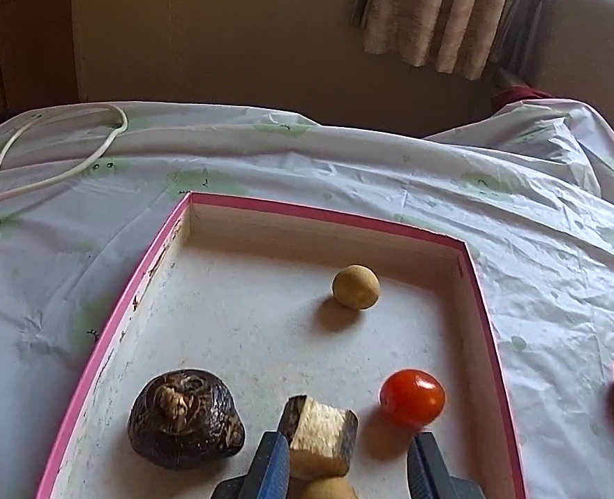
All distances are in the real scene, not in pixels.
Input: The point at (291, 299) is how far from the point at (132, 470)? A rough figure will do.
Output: ~13 cm
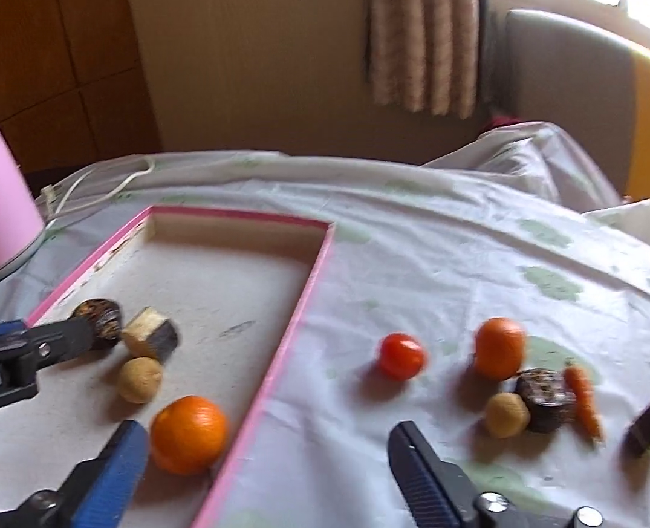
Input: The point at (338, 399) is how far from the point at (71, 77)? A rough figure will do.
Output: ~151 cm
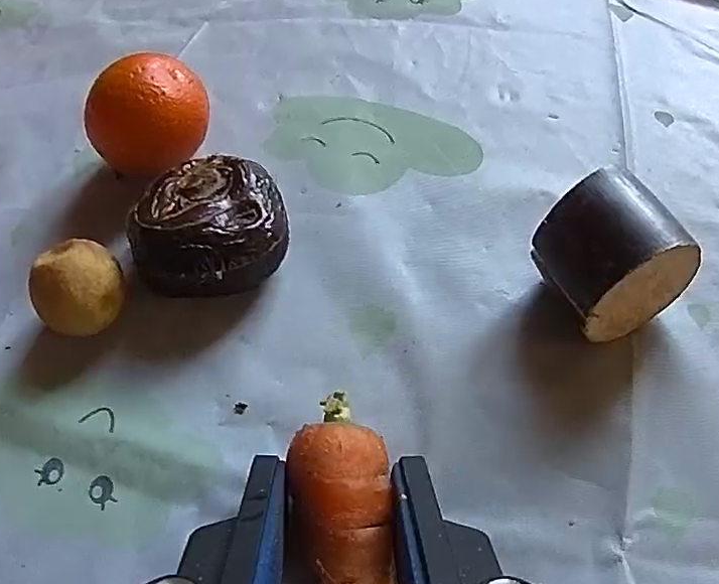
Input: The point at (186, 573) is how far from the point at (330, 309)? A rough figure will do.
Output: ~8 cm
